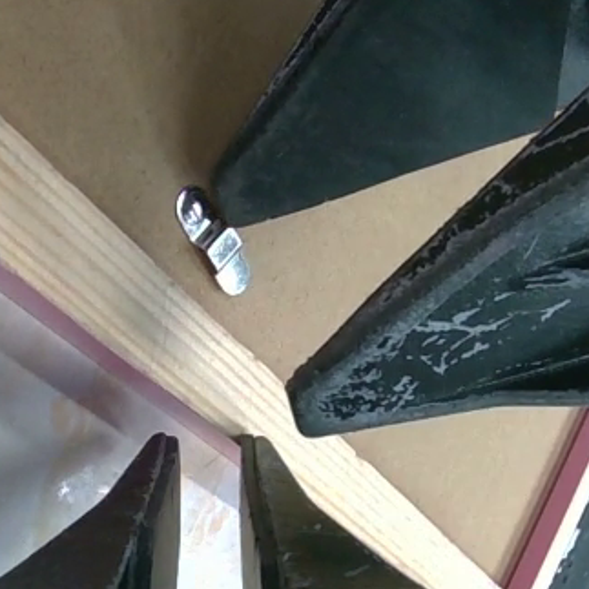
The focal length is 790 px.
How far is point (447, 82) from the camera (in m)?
0.131
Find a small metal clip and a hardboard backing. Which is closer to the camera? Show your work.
Small metal clip: at (208, 232), depth ≈ 14.8 cm
Hardboard backing: at (112, 22), depth ≈ 12.7 cm
Comparison: 12.7 < 14.8
Closer: hardboard backing
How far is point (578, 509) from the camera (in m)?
0.291
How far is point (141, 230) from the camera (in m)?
0.140
